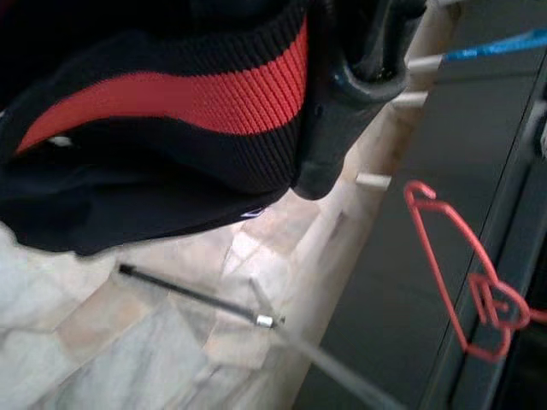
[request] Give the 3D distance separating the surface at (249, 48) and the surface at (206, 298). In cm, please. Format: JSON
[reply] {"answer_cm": 74.1}
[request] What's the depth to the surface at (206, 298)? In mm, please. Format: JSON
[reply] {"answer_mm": 753}
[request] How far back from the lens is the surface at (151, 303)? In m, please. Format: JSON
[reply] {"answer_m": 0.865}
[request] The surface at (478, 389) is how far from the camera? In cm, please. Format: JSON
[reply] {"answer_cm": 83.3}
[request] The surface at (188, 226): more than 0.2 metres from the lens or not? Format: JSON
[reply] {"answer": false}
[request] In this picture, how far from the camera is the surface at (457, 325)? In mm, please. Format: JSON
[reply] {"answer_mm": 515}
